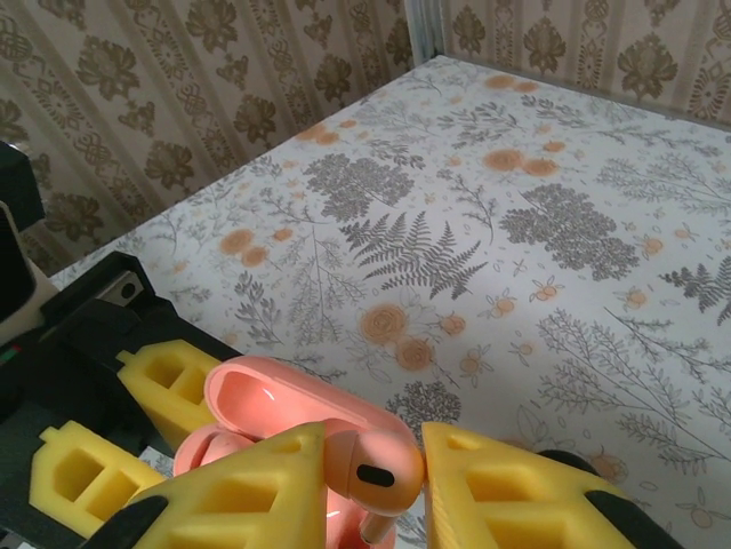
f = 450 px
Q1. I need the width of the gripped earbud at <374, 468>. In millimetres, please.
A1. 17mm or so.

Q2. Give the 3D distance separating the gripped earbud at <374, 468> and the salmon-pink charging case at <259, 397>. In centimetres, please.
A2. It's about 4.6cm.

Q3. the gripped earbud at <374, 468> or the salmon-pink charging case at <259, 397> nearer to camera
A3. I'd say the gripped earbud.

